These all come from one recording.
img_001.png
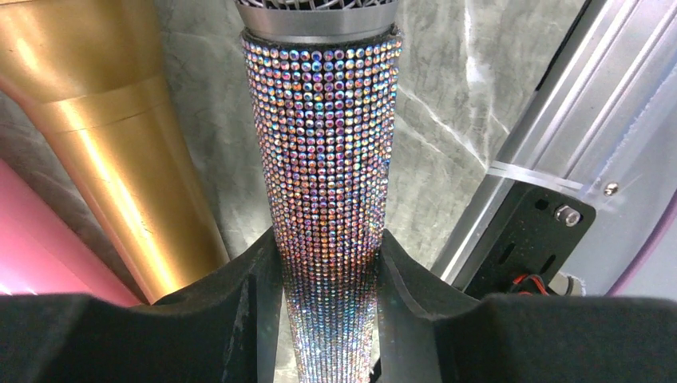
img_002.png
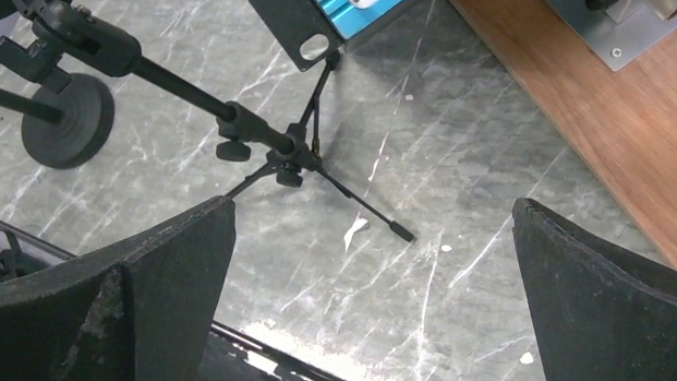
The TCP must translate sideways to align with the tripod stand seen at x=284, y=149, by 3.1in left.
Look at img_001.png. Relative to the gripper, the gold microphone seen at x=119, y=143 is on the left.
